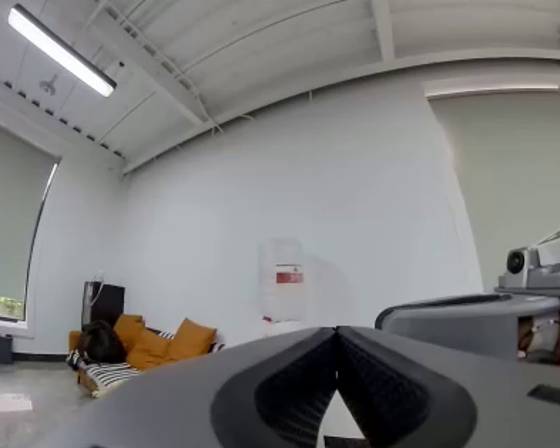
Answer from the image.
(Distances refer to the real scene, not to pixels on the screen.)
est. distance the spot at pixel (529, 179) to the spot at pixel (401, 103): 1.17 m.
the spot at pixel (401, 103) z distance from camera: 1.41 m.
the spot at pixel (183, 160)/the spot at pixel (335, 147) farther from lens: The spot at pixel (183, 160).
